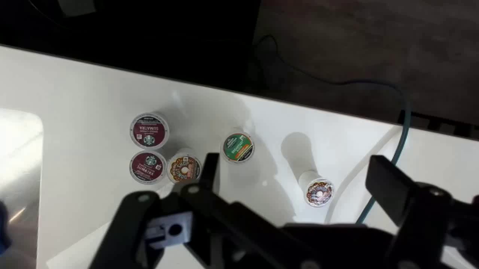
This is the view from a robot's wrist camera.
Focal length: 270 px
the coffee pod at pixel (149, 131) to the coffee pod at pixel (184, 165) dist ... 6.5 cm
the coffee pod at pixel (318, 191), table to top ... 4.7 cm
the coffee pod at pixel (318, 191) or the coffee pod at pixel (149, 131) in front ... the coffee pod at pixel (149, 131)
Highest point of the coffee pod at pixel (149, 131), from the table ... 4.6 cm
